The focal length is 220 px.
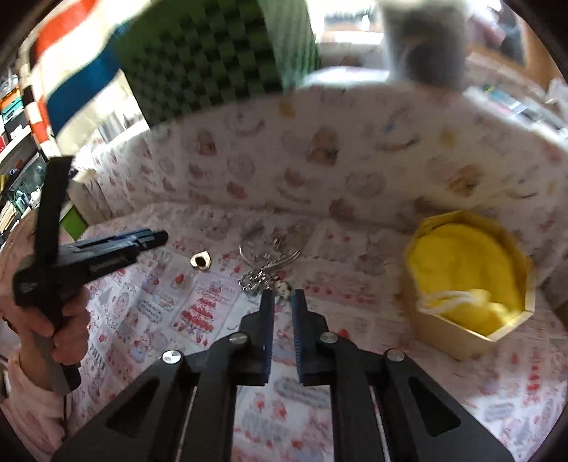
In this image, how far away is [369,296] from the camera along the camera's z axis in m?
0.165

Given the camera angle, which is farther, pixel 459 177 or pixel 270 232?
pixel 270 232

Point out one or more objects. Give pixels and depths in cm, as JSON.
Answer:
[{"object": "small dark charm", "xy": [282, 288], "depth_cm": 18.9}]

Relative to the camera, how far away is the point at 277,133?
0.180 metres

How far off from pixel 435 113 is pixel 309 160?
11.9cm

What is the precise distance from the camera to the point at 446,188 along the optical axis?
0.148 m

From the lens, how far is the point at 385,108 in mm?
126

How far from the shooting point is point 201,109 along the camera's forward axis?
0.159 m

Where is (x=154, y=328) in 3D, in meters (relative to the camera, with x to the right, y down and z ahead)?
(-0.128, 0.089, 0.178)

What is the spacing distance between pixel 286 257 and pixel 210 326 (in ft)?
0.320

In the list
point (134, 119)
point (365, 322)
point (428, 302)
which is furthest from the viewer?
point (134, 119)

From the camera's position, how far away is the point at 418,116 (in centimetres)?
11.8

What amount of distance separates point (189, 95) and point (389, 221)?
227mm

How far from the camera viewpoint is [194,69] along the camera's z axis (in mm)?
126

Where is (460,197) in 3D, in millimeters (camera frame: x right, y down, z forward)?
(161, -39, 145)

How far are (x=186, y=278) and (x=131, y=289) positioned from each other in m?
0.086

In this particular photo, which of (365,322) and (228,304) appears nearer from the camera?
(365,322)

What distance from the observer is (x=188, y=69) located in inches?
4.98
